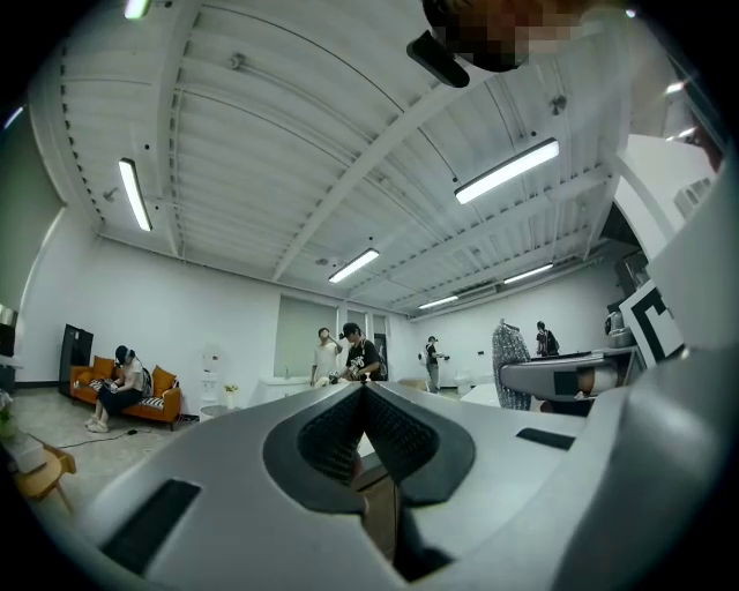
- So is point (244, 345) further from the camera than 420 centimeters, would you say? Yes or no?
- No
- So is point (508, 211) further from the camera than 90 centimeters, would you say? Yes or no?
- Yes
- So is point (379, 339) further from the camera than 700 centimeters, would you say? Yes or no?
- No
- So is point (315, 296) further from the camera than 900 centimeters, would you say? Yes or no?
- No
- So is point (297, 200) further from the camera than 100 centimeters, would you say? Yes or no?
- Yes
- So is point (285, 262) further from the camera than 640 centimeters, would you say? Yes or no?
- No
